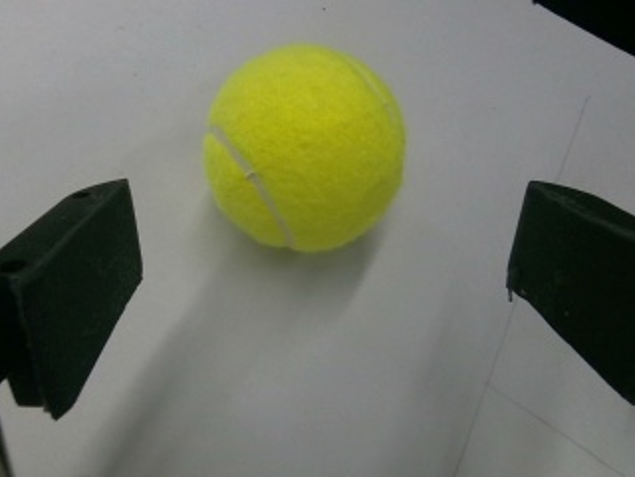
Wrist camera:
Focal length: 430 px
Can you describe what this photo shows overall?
A bright yellow tennis ball rests on a pale, plain surface and casts a soft shadow toward the bottom of the view. Dark gripper jaws are visible at the left and right edges, and a few thin lines mark the surface on the right.
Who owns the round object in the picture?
The photo can't show that.
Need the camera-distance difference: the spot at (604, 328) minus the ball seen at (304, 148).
-4.1 centimeters.
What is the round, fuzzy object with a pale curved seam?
It is a tennis ball.
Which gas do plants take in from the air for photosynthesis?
Carbon dioxide.
